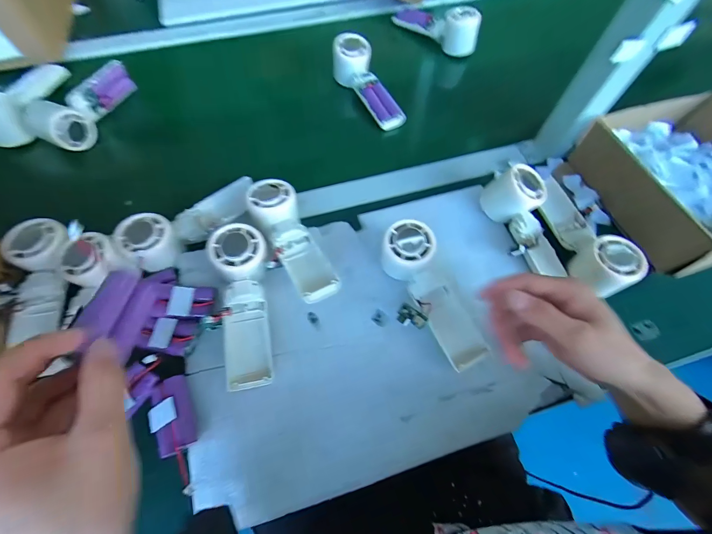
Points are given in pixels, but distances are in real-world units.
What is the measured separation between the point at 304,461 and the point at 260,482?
42mm

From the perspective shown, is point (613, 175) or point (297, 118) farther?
point (297, 118)

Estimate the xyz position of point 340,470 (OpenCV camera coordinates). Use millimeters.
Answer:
(-15, 195, 301)

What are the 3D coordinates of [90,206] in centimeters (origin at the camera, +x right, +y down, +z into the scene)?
(-46.4, -10.5, 55.0)

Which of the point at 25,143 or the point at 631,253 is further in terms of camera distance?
the point at 25,143

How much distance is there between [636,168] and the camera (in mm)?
361

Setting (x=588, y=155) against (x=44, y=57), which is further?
(x=44, y=57)

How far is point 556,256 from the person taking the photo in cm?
38.0

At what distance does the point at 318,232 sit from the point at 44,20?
2.016 ft

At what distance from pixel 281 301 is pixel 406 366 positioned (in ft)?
0.51

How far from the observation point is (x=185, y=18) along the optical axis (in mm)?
613

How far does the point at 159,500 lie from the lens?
27.8cm

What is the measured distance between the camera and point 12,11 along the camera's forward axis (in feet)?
1.58

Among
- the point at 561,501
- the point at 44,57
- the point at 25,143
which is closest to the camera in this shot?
the point at 561,501

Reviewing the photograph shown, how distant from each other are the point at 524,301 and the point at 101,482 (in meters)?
0.28

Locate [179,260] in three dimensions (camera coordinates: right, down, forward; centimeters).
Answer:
(-21.1, -0.7, 37.6)

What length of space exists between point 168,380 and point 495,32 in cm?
78.2

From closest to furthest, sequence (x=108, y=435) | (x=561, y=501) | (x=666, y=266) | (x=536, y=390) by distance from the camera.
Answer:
(x=108, y=435)
(x=536, y=390)
(x=666, y=266)
(x=561, y=501)

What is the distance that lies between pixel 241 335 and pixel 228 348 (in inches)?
0.70

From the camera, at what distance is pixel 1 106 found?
0.43 metres

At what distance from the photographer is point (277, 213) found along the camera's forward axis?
14.10 inches

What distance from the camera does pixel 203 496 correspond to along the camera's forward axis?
284mm

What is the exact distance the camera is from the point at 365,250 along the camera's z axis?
391 millimetres
